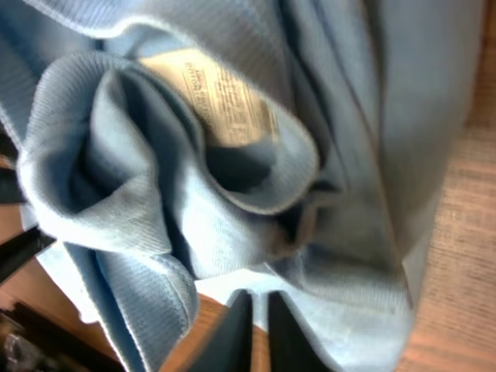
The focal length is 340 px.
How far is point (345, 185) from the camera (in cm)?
9.7
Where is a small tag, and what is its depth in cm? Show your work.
Pixel: (235, 114)
Opposite edges: (176, 50), (251, 141)
Size in pixels = sqrt((251 - 176)^2 + (141 - 50)^2) = 118 px
True size ≈ 2.9 cm
Distance from the camera = focal length * true size / size in pixels = 340 * 2.9 / 118 = 8.4 cm
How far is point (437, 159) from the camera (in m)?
0.097
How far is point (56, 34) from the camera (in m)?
0.094
